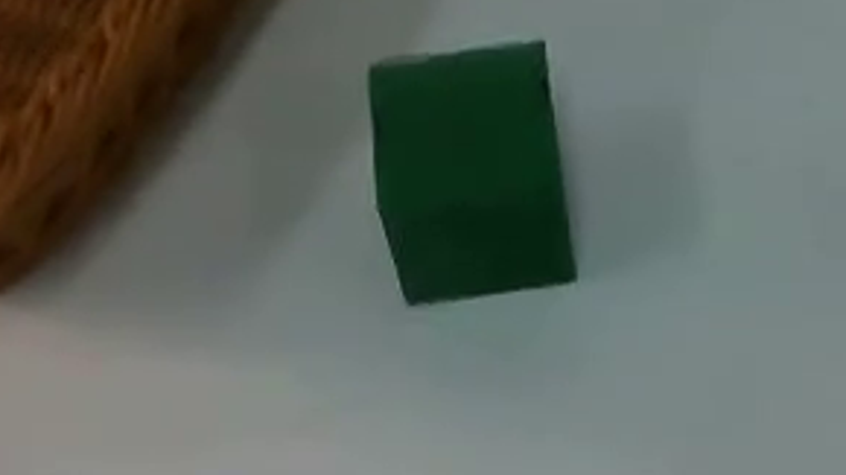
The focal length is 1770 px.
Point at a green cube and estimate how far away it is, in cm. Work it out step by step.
Pixel: (465, 129)
Endpoints: (452, 57), (484, 291)
Apparent size = √((484 - 452)² + (291 - 57)²) = 236 px
Real size ≈ 6.4 cm
Distance = focal length × real size / apparent size = 1770 × 6.4 / 236 = 48.0 cm
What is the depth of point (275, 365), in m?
0.487
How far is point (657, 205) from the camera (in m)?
0.510
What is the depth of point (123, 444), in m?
0.477
